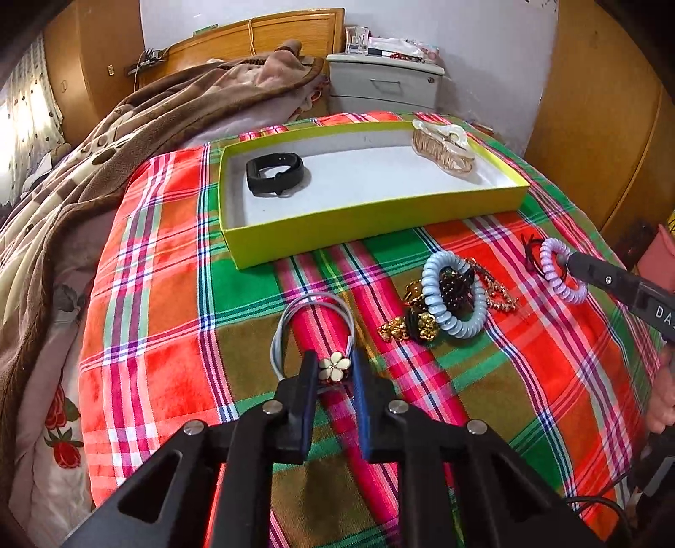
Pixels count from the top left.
Q1. In terms of distance from the camera, does the cream flower at (335, 366) exceed the yellow-green tray at (372, 225)?
A1. no

Q2. Depth to the spot at pixel (158, 261), please. Report lengths in m. Round it.
A2. 0.17

Q3. the depth at the grey nightstand at (383, 84) (m)? Round it.
A3. 0.67

Q4. Any idea how far the grey nightstand at (383, 84) is from the yellow-green tray at (372, 225) (m)? Round it.
A4. 0.84

